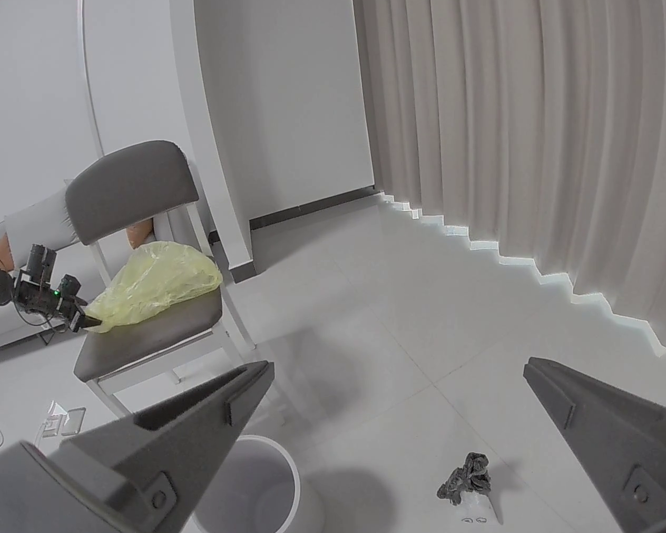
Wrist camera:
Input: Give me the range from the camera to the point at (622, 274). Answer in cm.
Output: Approximately 60.9 centimeters
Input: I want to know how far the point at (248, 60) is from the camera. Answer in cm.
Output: Approximately 163.2 centimeters
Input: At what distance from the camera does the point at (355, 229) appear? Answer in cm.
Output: Approximately 184.5 centimeters
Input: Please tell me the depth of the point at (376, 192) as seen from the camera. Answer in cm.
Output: Approximately 237.6 centimeters
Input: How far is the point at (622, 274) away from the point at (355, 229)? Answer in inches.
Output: Approximately 59.8 inches
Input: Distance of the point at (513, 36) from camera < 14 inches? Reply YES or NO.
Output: NO
